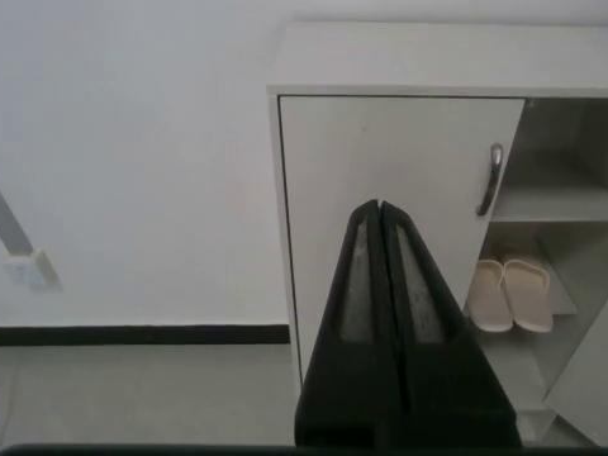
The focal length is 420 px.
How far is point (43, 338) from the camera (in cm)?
92.2
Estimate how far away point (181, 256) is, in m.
0.795
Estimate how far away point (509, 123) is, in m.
0.380
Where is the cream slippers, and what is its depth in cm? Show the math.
Position in the image: (514, 290)
Edge pixels: (506, 298), (548, 293)
Apparent size = √((548 - 506)² + (298 - 293)²) = 42 px
Actual size ≈ 7.2 cm
Distance = focal length · actual size / apparent size = 420 · 7.2 / 42 = 72.0 cm
